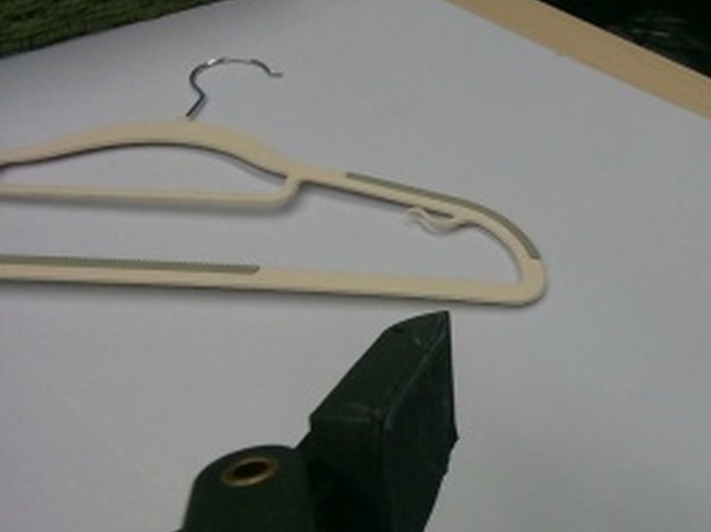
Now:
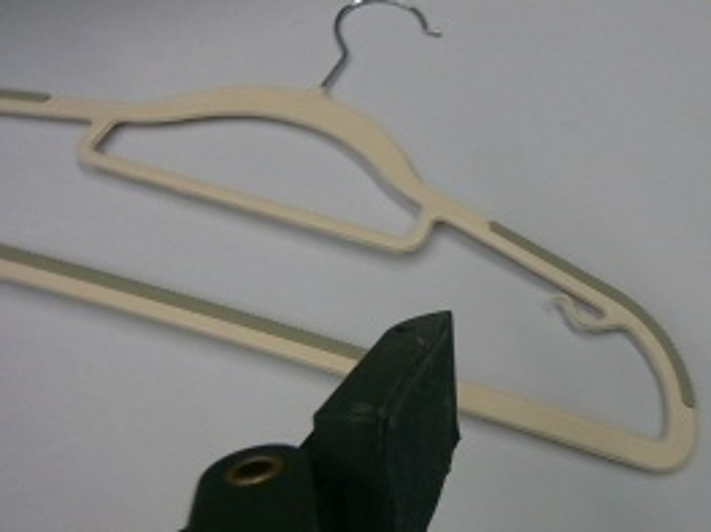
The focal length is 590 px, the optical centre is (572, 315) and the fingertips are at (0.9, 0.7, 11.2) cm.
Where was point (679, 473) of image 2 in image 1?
[538, 304]
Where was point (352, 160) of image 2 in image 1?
[221, 160]
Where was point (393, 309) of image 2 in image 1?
[276, 247]
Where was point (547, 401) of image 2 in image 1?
[418, 279]
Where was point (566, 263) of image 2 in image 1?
[414, 188]
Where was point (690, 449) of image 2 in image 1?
[543, 286]
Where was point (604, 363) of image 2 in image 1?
[460, 248]
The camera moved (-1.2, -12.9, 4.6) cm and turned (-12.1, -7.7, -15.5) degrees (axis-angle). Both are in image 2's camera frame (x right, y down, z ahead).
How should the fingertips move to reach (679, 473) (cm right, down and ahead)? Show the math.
In image 1: (538, 304)
Lens distortion: small
Without the rotation = (538, 304) rotated by (12.1, 7.7, 15.5) degrees = (638, 180)
Shift in y = 180 − 473 = -293 px
Pixels from centre = 180 − 315 = -135 px
Depth = (focal length × move down − pixels from centre × move ahead) ÷ shift = (590 × (-12.9) − (-135) × 4.6) ÷ (-293) = (-7611 − (-621)) ÷ (-293) = -6990 ÷ (-293) = 23.9 cm
Right of the camera = (x − centre x) × depth ÷ focal length = (679 − 572) × 23.9 ÷ 590 = 4.3 cm
Down from the camera = (y − centre y) × depth ÷ focal length = (473 − 315) × 23.9 ÷ 590 = 6.4 cm
From the fingertips = (right, down, depth) − fingertips = (4.3, 6.4, 23.9) − (0.9, 0.7, 11.2) = (3.4, 5.7, 12.7) cm
Is that point where the fingertips would close? no
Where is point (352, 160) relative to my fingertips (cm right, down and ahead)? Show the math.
In image 1: (221, 160)
Lens distortion: small
Without the rotation = (221, 160) rotated by (12.1, 7.7, 15.5) degrees = (364, -50)
Shift in y = -50 − 160 = -210 px
Pixels from centre = -50 − 315 = -365 px
Depth = (focal length × move down − pixels from centre × move ahead) ÷ shift = (590 × (-12.9) − (-365) × 4.6) ÷ (-210) = (-7611 − (-1679)) ÷ (-210) = -5932 ÷ (-210) = 28.2 cm
Right of the camera = (x − centre x) × depth ÷ focal length = (352 − 572) × 28.2 ÷ 590 = -10.5 cm
Down from the camera = (y − centre y) × depth ÷ focal length = (160 − 315) × 28.2 ÷ 590 = -7.4 cm
From the fingertips = (right, down, depth) − fingertips = (-10.5, -7.4, 28.2) − (0.9, 0.7, 11.2) = (-11.4, -8.1, 17.0) cm
Is that point where the fingertips would close? no
